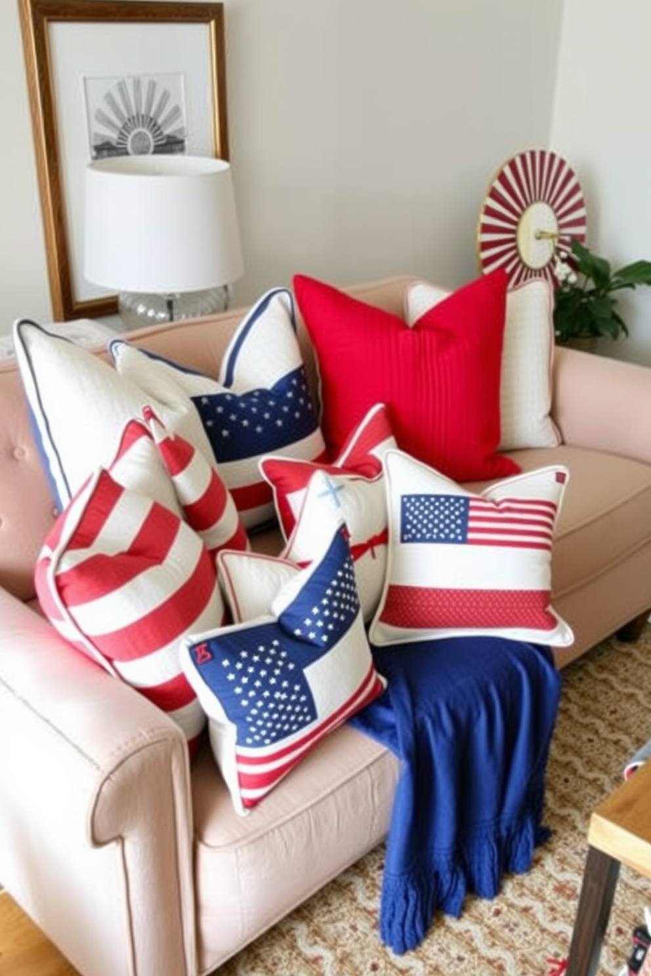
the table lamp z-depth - 10.5 ft
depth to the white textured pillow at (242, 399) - 9.9 ft
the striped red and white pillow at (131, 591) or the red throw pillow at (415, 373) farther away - the red throw pillow
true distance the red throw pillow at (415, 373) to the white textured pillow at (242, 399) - 1.5 ft
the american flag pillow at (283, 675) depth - 8.1 ft
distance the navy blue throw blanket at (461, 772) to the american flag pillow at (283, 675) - 1.6 ft
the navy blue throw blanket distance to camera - 8.9 ft
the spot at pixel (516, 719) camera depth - 9.1 ft
